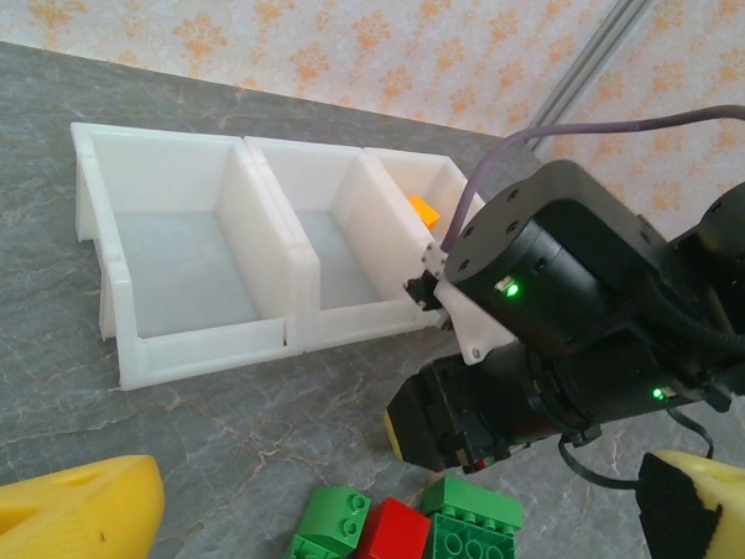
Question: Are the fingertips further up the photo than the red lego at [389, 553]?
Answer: Yes.

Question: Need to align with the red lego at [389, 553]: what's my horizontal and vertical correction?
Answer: 0.4 cm left, 18.6 cm down.

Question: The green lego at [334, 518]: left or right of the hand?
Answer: Left.

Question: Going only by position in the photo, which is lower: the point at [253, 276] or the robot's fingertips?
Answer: The robot's fingertips.

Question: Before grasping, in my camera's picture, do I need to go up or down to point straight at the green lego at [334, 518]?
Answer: Down.

